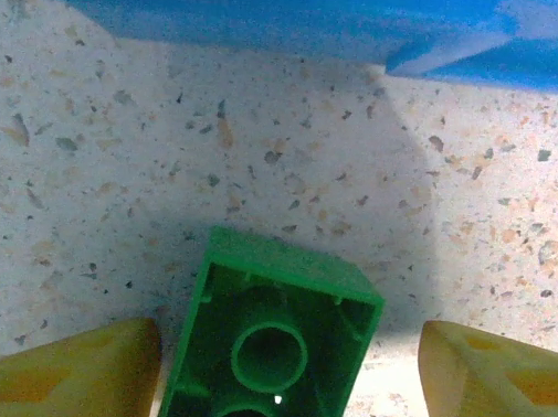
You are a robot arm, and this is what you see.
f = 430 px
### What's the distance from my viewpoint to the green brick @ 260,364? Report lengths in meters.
approximately 0.082 m

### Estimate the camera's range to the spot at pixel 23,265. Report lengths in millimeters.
approximately 90 mm

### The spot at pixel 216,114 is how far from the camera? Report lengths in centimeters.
approximately 8.7 cm

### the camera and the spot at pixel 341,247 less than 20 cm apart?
yes

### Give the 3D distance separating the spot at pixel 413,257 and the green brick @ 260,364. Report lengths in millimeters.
approximately 42 mm

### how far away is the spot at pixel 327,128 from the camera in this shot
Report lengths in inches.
approximately 3.5 in

